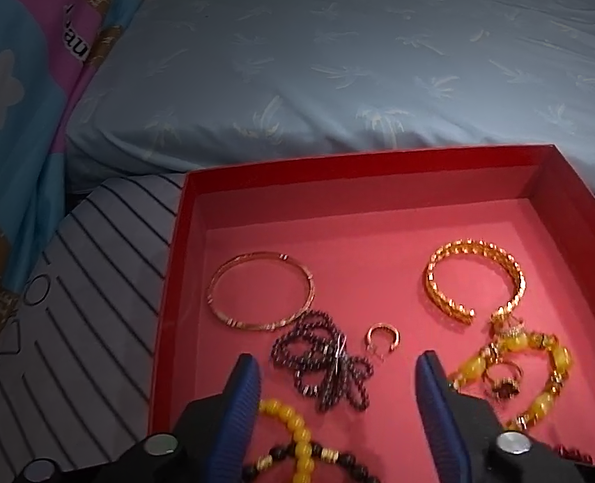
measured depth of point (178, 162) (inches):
12.7
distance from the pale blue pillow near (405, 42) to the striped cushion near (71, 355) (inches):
15.4
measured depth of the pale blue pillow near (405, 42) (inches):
15.1
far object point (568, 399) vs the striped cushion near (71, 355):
striped cushion near (71, 355)
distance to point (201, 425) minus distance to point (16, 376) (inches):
-5.0
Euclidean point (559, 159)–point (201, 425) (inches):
10.2
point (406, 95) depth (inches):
12.2
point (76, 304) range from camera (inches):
9.7
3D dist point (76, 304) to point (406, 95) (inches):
11.0
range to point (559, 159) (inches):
9.3
